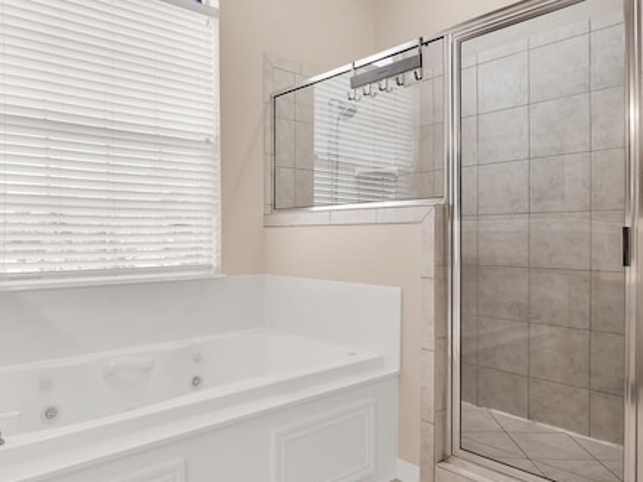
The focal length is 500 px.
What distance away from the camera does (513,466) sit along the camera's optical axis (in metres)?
2.14

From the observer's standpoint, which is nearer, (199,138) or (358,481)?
(358,481)

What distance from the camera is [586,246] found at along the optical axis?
202 centimetres

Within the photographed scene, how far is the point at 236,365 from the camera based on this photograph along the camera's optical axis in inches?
113

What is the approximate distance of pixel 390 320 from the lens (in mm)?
2468

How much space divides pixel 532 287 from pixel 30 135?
2.39 metres

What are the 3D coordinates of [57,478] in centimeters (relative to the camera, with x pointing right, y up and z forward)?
(-75, -68, 134)

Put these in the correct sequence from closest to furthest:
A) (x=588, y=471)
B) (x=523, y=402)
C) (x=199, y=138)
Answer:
(x=588, y=471) → (x=523, y=402) → (x=199, y=138)

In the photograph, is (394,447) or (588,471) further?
(394,447)

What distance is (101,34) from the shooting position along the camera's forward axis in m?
2.46

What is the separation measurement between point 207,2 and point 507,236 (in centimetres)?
215

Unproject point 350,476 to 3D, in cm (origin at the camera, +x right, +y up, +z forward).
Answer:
(13, -104, 218)

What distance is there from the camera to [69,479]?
1366 millimetres

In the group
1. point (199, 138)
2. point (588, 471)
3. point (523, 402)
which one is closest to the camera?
point (588, 471)

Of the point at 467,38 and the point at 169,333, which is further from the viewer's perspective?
the point at 169,333

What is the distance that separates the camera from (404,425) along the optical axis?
240 cm

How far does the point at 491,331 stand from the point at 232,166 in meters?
1.72

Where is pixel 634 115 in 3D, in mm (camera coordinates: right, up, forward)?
(1078, 434, 1828)

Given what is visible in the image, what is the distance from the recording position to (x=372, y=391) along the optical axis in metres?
2.32

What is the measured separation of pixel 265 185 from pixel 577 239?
181 centimetres

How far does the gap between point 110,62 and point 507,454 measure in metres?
2.65

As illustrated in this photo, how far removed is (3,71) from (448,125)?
205 cm

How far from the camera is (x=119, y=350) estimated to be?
2.53m
